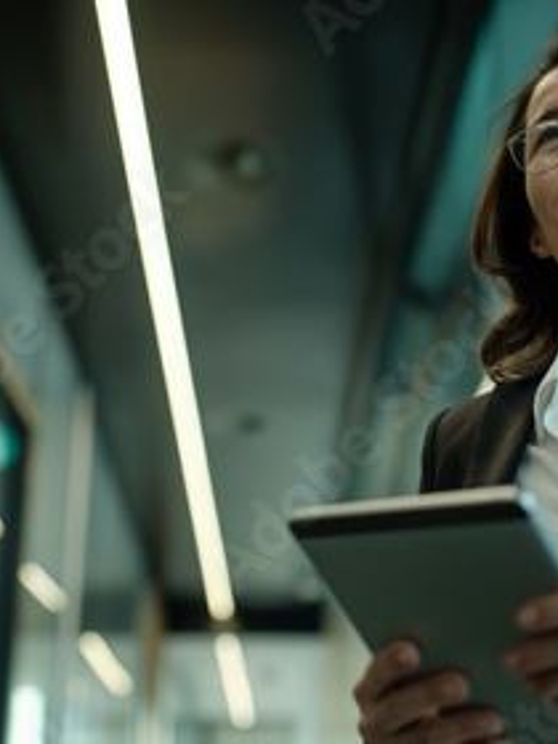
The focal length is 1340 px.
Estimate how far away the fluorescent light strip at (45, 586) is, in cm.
524.2
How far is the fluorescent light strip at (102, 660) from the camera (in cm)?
708.8
